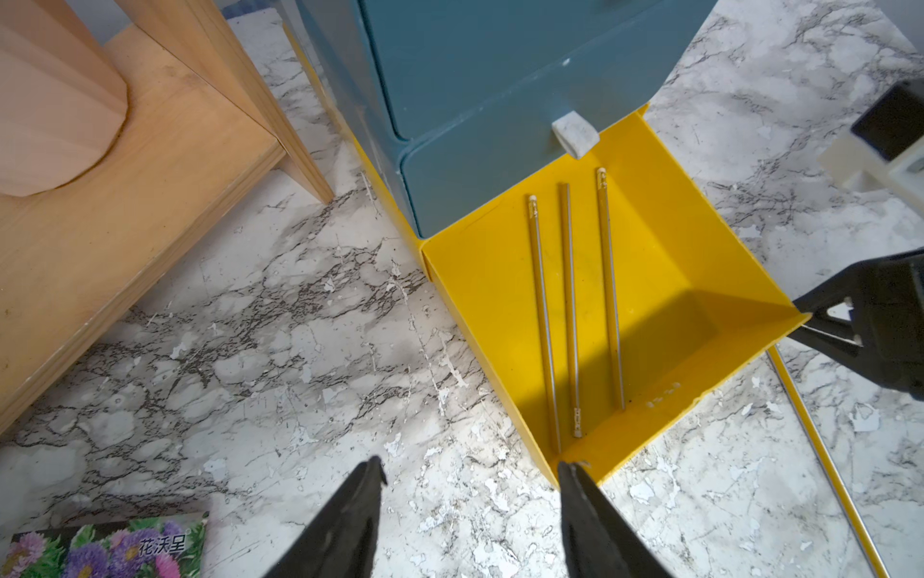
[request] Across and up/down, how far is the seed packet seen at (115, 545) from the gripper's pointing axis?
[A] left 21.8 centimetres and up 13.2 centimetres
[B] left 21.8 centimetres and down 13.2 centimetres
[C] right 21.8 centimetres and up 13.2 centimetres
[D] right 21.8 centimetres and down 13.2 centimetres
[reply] [B] left 21.8 centimetres and down 13.2 centimetres
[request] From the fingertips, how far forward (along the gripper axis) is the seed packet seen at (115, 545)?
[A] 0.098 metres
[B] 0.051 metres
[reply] [B] 0.051 metres
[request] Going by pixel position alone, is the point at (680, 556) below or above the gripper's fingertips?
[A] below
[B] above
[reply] [A] below
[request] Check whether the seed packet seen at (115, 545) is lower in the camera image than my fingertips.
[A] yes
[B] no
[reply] [A] yes
